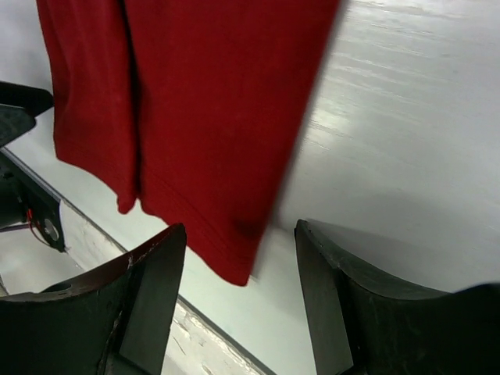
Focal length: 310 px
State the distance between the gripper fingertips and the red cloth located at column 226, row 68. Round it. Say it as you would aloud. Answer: eight centimetres
